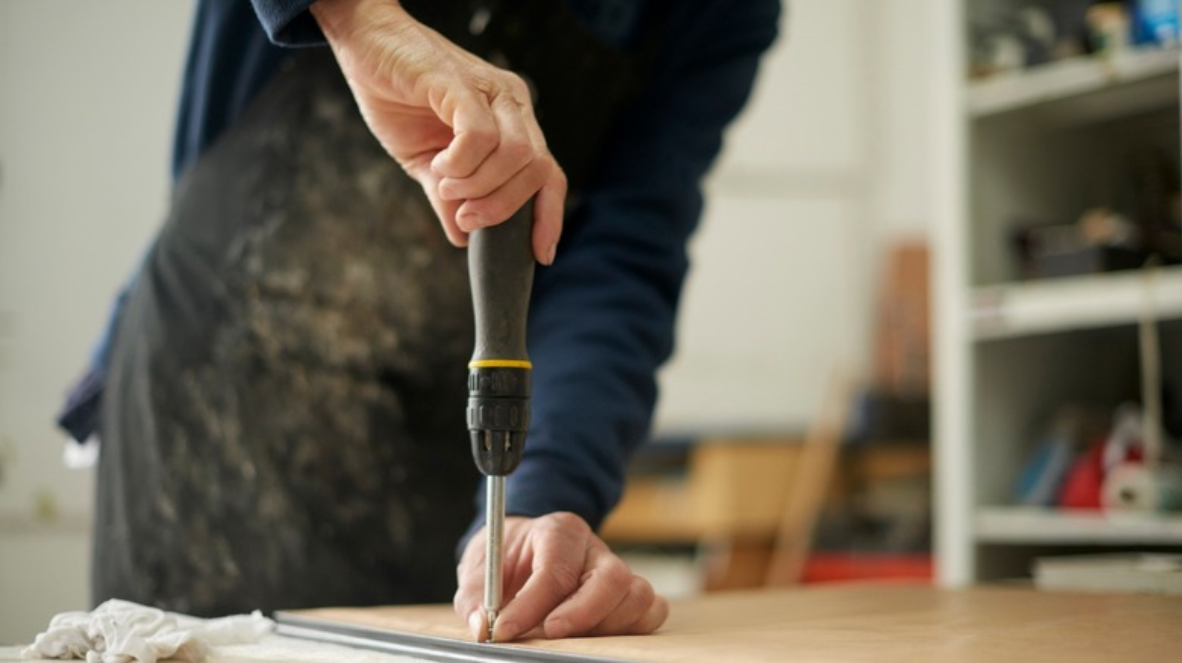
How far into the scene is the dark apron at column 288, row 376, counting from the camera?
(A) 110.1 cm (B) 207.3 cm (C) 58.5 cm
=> A
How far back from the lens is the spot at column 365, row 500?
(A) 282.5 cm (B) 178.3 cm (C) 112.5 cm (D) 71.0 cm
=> C
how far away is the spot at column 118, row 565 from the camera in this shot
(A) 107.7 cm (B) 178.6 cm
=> A
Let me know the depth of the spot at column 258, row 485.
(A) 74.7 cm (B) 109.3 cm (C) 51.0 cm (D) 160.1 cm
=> B
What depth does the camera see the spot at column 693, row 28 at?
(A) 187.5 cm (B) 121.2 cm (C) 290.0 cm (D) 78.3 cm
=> B
